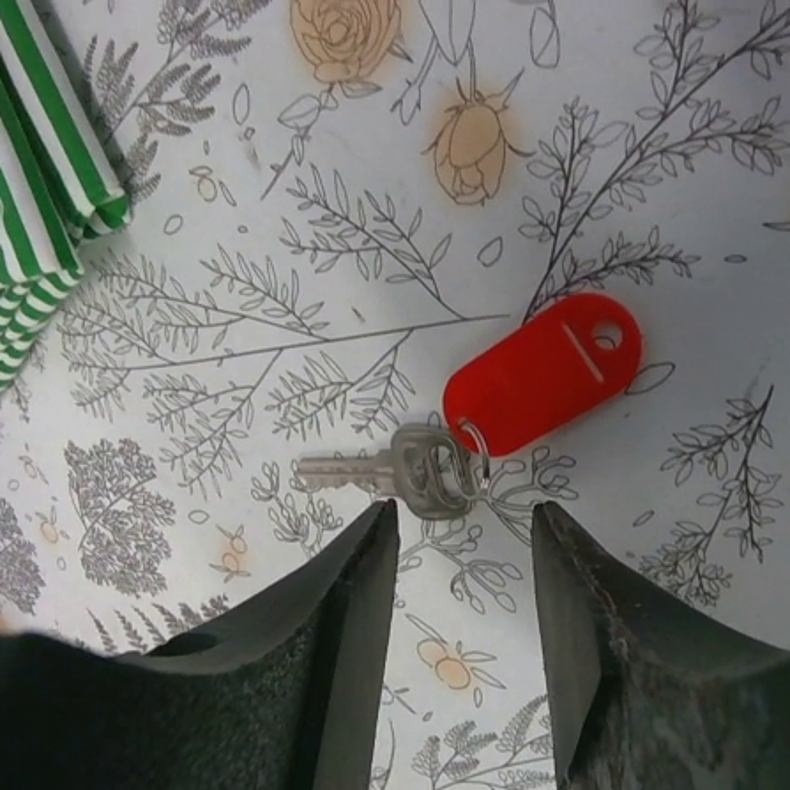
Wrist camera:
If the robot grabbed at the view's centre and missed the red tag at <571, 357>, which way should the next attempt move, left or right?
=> Right
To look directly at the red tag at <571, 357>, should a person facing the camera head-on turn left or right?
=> Left
